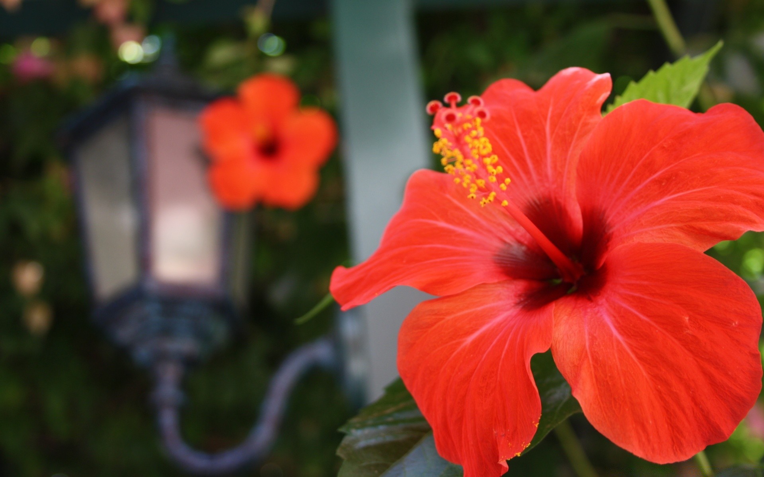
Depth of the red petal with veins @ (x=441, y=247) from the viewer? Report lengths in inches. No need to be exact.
The red petal with veins @ (x=441, y=247) sits about 13 in away.
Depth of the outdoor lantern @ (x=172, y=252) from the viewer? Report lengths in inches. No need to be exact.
The outdoor lantern @ (x=172, y=252) sits about 30 in away.
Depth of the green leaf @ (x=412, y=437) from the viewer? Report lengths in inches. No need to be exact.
The green leaf @ (x=412, y=437) sits about 13 in away.
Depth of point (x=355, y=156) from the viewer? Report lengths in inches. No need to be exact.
Point (x=355, y=156) sits about 27 in away.
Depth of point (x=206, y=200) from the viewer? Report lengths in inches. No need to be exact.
Point (x=206, y=200) sits about 32 in away.
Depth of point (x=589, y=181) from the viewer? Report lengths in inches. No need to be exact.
Point (x=589, y=181) sits about 13 in away.
